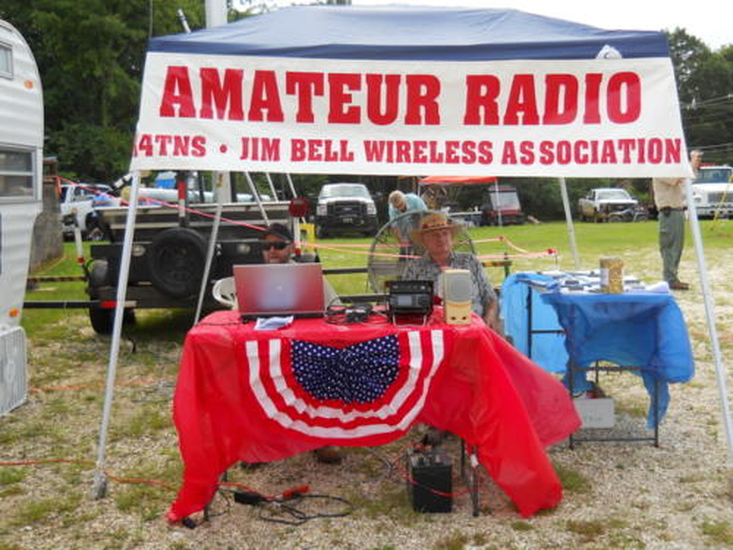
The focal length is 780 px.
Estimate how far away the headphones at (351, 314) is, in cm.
349.2
